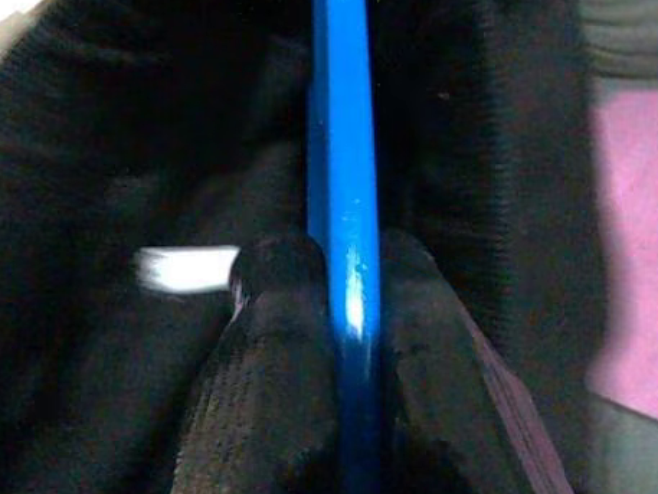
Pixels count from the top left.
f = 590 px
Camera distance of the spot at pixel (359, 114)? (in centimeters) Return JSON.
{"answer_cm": 9.3}
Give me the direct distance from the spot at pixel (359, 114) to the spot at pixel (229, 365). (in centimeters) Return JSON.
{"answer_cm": 4.7}
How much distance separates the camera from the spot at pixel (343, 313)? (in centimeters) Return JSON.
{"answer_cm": 7.7}
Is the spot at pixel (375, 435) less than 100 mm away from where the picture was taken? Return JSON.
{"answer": true}
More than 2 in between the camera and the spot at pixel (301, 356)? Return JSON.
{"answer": true}
